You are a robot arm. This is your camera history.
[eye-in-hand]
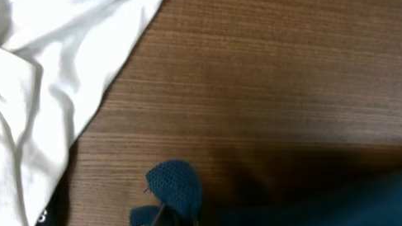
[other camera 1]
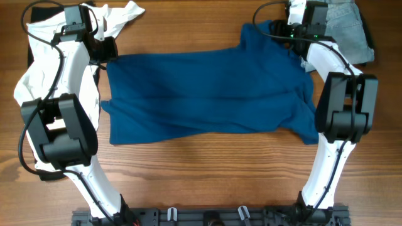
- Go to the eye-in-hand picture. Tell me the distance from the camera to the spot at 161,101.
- 0.175 meters
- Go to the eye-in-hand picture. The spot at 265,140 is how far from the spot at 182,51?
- 0.083 meters
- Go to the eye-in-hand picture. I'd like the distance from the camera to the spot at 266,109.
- 0.188 meters
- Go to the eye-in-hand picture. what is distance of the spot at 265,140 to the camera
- 0.188 meters
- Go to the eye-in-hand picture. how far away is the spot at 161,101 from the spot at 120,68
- 0.034 meters
